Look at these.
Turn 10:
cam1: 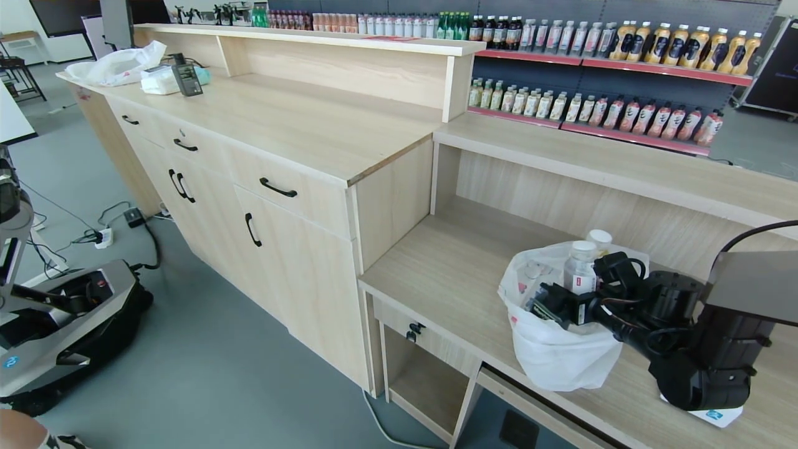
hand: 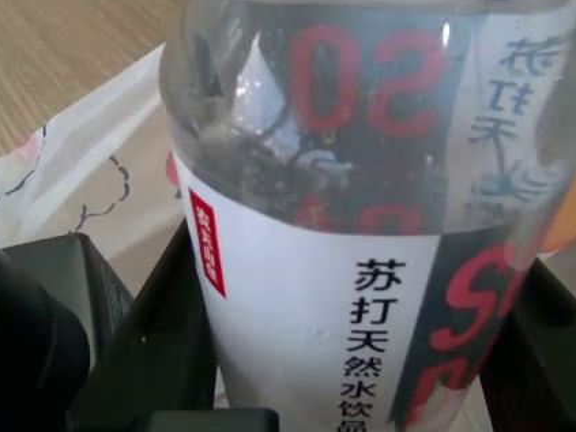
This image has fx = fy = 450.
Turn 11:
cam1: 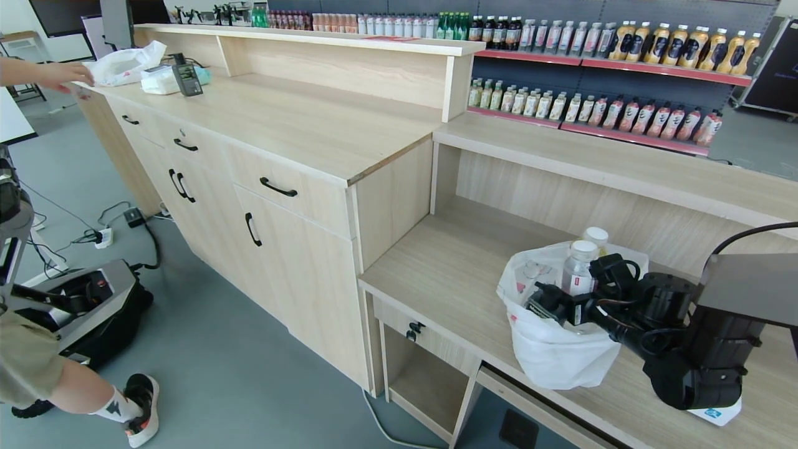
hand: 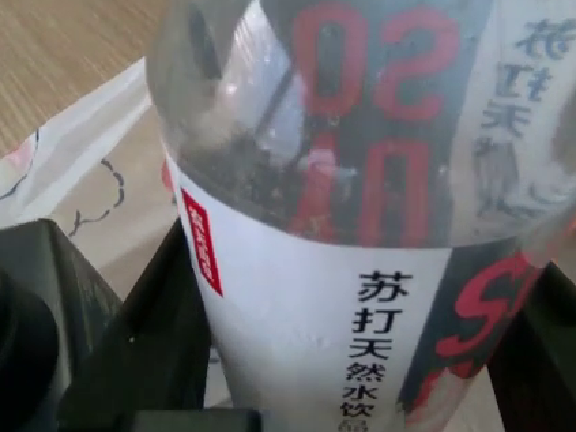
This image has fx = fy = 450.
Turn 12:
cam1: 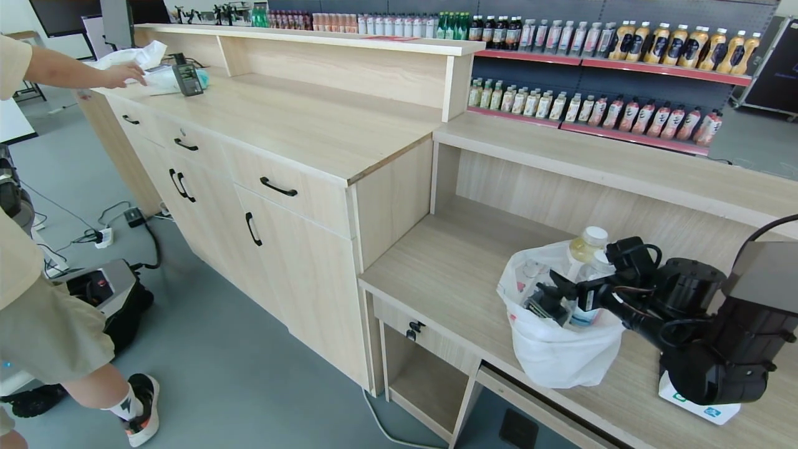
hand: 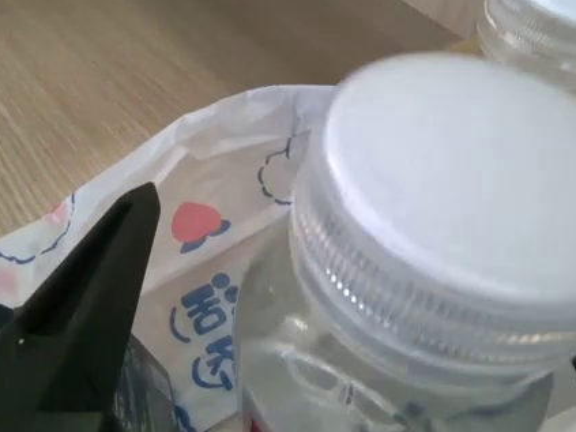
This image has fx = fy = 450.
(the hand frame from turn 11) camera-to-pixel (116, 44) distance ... 24.9 centimetres
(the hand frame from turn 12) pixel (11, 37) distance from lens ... 32.5 centimetres
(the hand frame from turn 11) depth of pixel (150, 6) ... 26.8 centimetres
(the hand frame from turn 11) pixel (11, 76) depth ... 23.1 centimetres
